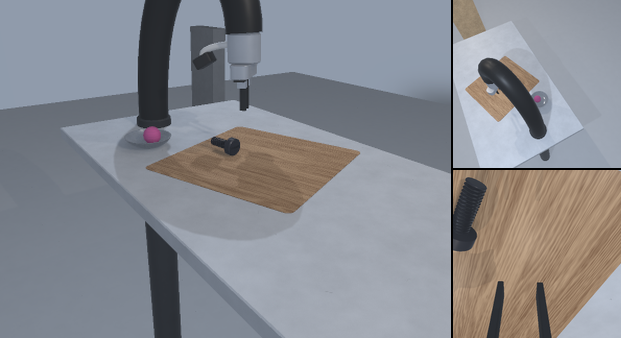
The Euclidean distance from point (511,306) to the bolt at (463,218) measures 153 millimeters.
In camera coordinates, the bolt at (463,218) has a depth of 148 millimeters.
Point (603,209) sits 179 millimeters from the camera.
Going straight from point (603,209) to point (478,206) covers 122 millimeters.
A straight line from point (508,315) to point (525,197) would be 178 millimeters long.
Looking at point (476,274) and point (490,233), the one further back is point (476,274).
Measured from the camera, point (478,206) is 151 millimeters away.
